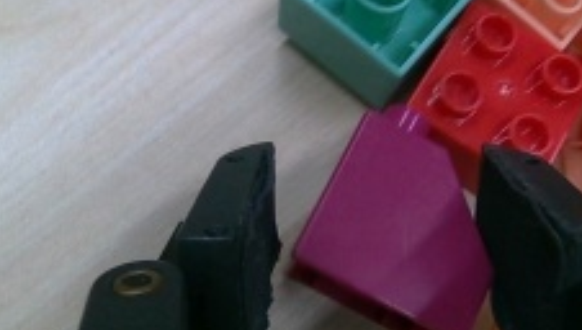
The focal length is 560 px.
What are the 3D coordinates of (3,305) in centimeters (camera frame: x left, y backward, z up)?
(5.7, -11.6, -2.8)

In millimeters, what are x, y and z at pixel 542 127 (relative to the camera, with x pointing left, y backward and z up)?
(-50, -108, 7)

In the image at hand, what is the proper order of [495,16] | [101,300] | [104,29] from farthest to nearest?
1. [104,29]
2. [495,16]
3. [101,300]

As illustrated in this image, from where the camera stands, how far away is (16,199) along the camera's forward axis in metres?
0.12

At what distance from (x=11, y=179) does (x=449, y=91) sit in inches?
3.70

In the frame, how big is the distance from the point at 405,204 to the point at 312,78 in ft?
0.17

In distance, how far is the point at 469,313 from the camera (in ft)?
0.28

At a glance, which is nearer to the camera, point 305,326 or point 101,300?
point 101,300

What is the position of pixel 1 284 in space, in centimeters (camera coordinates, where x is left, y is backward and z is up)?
(5.8, -11.7, -2.4)

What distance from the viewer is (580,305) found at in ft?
0.23

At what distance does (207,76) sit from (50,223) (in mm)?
47

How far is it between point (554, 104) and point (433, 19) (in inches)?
1.33

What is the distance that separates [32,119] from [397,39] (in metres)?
0.08

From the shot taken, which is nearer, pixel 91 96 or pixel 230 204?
pixel 230 204

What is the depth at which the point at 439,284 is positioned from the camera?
8.4cm

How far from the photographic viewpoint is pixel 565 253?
6.8 centimetres

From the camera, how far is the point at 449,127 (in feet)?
0.36

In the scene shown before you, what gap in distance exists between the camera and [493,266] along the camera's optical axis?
0.288 feet

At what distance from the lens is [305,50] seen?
0.13m

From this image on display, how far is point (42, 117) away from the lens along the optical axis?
0.418 feet

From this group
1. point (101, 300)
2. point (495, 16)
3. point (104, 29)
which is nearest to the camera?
point (101, 300)

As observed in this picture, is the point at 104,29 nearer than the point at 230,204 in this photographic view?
No
